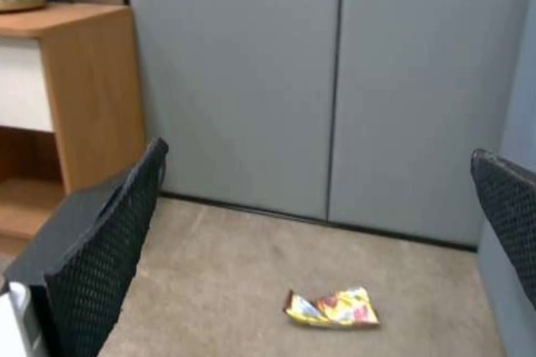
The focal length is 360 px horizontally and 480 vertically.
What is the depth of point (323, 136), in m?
0.953
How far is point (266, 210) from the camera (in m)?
1.061
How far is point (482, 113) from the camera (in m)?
0.848
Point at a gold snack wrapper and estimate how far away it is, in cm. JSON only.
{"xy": [347, 308], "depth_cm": 75.8}
